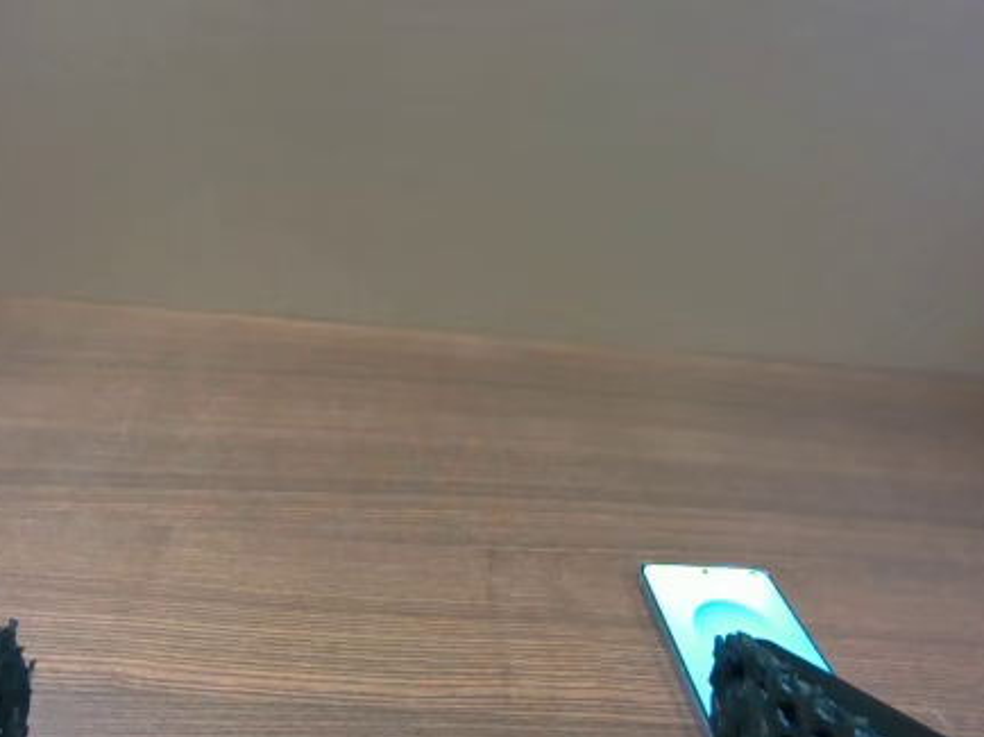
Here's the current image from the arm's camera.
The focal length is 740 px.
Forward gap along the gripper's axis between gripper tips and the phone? 21.2 cm.
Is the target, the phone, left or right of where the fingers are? Right.
